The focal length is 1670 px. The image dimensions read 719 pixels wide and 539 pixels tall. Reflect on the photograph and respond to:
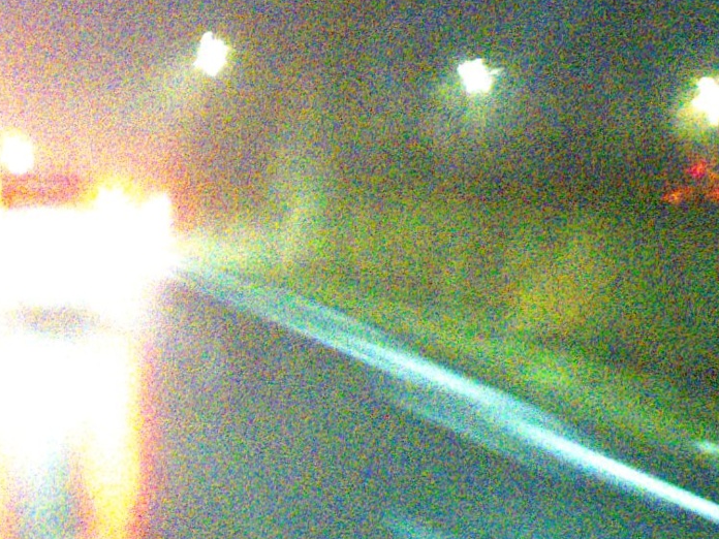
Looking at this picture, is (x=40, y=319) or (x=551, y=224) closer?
(x=40, y=319)

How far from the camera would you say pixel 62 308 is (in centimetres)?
1541

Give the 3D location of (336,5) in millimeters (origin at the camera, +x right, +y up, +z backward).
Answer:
(-430, 4747, -31496)

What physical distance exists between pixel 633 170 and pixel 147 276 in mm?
7168

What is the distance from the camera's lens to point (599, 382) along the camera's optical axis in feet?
41.4

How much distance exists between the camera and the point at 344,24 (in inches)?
1244

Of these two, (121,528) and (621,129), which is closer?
(121,528)

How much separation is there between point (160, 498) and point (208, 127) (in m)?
34.9

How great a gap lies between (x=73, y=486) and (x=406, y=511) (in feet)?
27.6

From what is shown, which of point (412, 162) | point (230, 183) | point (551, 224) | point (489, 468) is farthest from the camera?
point (230, 183)

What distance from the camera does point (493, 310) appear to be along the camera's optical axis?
1963 cm

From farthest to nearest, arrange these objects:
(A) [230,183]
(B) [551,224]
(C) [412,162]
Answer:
(A) [230,183] > (C) [412,162] > (B) [551,224]

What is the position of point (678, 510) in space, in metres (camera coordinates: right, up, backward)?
(1.54, -1.12, -8.51)

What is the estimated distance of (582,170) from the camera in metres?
20.7

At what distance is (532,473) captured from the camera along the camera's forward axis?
28.7ft

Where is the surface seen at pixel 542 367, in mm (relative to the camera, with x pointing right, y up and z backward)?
(1427, -724, -13485)

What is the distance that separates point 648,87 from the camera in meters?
20.1

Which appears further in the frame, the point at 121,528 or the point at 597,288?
the point at 597,288

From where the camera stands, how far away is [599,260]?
792 inches

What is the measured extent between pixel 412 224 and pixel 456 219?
690mm

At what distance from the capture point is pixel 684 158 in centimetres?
1962

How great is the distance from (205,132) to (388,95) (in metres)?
12.5

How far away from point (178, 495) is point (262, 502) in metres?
0.48
